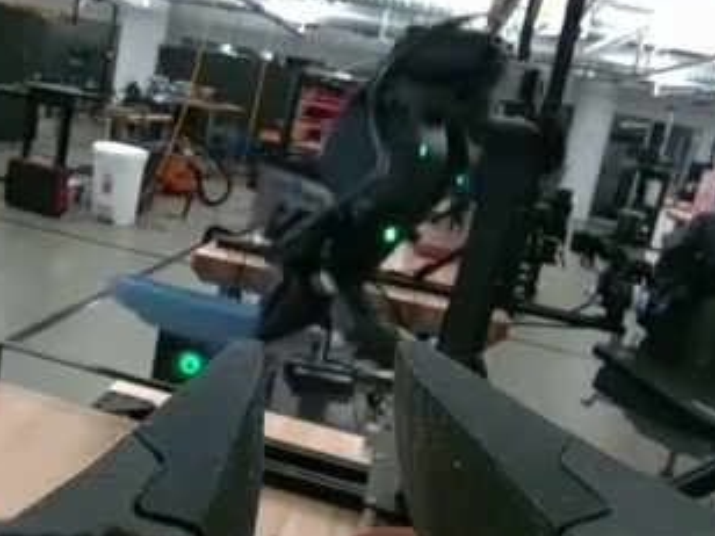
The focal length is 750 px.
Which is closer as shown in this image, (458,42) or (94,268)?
(458,42)

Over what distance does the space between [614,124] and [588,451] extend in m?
5.788

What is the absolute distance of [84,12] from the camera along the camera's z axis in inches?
223.11

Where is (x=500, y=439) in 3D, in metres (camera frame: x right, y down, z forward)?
(0.014, 0.017, 0.077)

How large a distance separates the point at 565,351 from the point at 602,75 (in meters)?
2.076

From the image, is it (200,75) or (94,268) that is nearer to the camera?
(94,268)

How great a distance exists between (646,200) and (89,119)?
4283 millimetres

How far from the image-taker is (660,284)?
112.31 inches

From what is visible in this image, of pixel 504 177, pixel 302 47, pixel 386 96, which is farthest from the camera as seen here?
pixel 302 47

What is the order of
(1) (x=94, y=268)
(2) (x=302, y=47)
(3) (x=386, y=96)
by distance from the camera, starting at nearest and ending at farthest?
1. (3) (x=386, y=96)
2. (1) (x=94, y=268)
3. (2) (x=302, y=47)

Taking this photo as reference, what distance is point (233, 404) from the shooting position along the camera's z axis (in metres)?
0.082

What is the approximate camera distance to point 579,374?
4330mm

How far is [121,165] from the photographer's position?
567.8 centimetres

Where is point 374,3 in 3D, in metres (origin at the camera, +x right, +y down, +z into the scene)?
(0.120, -2.010, 5.702)

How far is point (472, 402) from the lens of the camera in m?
0.086

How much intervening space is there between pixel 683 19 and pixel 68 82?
452.9 cm

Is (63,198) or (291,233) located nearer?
(291,233)

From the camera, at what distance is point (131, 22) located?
18.749 feet

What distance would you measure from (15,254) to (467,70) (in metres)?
4.894

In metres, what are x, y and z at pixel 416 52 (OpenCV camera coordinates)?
(0.038, -0.144, 0.505)

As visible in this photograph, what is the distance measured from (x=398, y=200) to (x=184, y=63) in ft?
18.699

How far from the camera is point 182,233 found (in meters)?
5.878

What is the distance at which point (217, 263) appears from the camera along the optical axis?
5.967 feet
